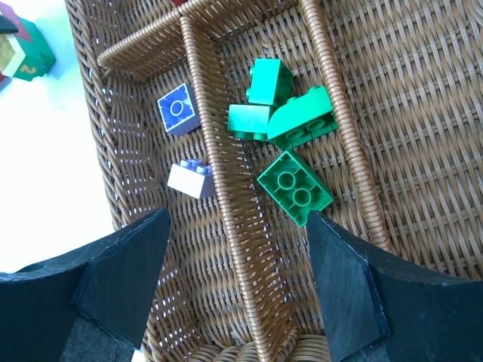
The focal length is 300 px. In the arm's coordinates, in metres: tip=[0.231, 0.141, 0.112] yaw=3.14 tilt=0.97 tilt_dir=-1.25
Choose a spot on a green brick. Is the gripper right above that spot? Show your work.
Green brick: pixel (289, 180)
Going straight down, the gripper lands at: (282, 207)
Gap right in the image: about 0.004 m
Gap up in the image: about 0.019 m
Image right, in the arm's axes = (cos(yaw), sin(yaw)) = (cos(3.14), sin(3.14)) = (-1.000, 0.002)
Image up, in the arm's axes = (-sin(yaw), cos(yaw)) = (-0.002, -1.000)
Move = gap right * image right + gap up * image up = 0.004 * (-1.000, 0.002) + 0.019 * (-0.002, -1.000) = (-0.004, -0.019) m
Target = tip + move = (0.231, 0.141) + (-0.004, -0.019) = (0.227, 0.122) m
Length of the move = sqrt((-0.004)^2 + (-0.019)^2) = 0.019 m
Lined up (within 0.02 m)? 0.019 < 0.02, so yes
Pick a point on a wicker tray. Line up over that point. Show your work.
Wicker tray: pixel (418, 148)
Going straight down, the gripper lands at: (282, 207)
Gap right in the image: about 0.088 m
Gap up in the image: about 0.040 m
Image right, in the arm's axes = (cos(yaw), sin(yaw)) = (cos(3.14), sin(3.14)) = (-1.000, 0.002)
Image up, in the arm's axes = (-sin(yaw), cos(yaw)) = (-0.002, -1.000)
Move = gap right * image right + gap up * image up = 0.088 * (-1.000, 0.002) + 0.040 * (-0.002, -1.000) = (-0.088, -0.040) m
Target = tip + move = (0.231, 0.141) + (-0.088, -0.040) = (0.143, 0.101) m
Length of the move = sqrt((-0.088)^2 + (-0.040)^2) = 0.097 m
Lined up before moving (within 0.02 m)? 0.097 >= 0.02, so no
